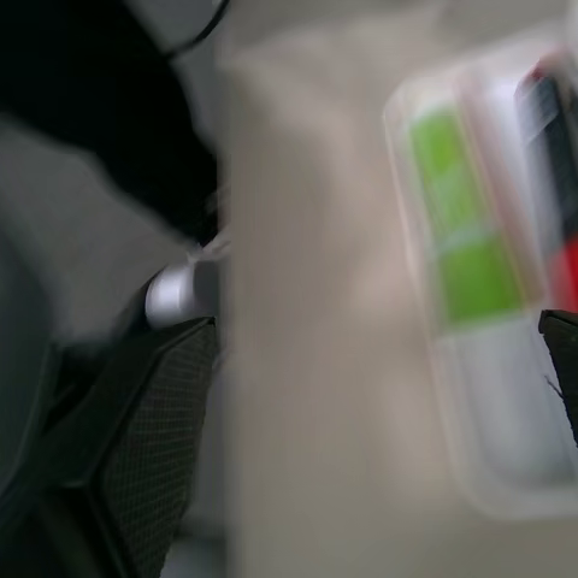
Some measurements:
- Tell me the width of the green highlighter in the real world. (in cm) Format: JSON
- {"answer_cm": 2.6}
